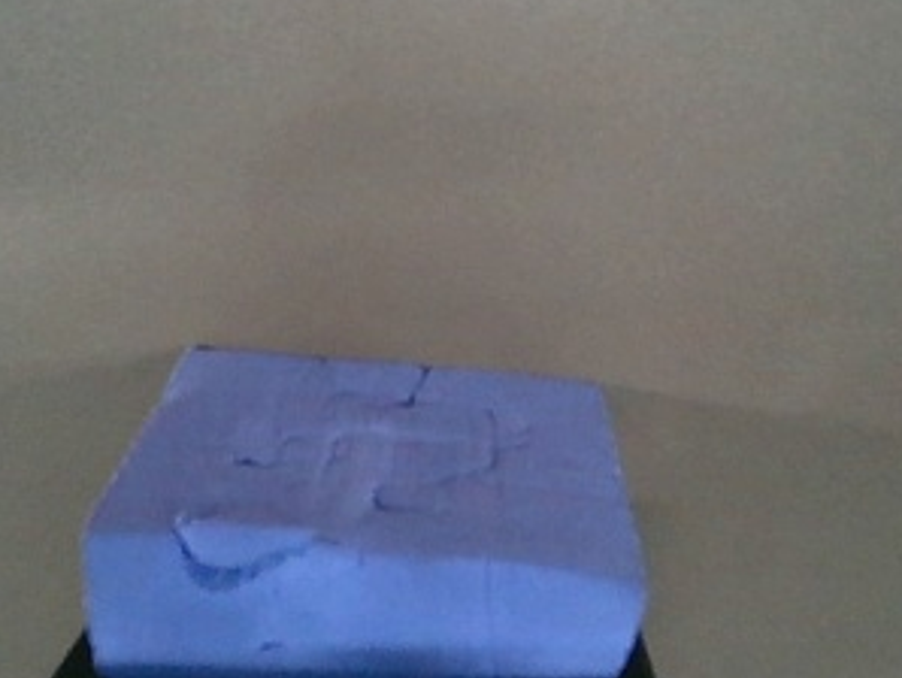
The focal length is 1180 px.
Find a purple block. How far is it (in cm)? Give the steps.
Position in the image: (361, 573)
Opposite edges: (95, 652), (625, 652)
Apparent size = 625 - 95 = 530 px
Actual size ≈ 5.7 cm
Distance = focal length × actual size / apparent size = 1180 × 5.7 / 530 = 12.7 cm
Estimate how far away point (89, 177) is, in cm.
16.6
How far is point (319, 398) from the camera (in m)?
0.16
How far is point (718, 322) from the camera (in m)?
0.17
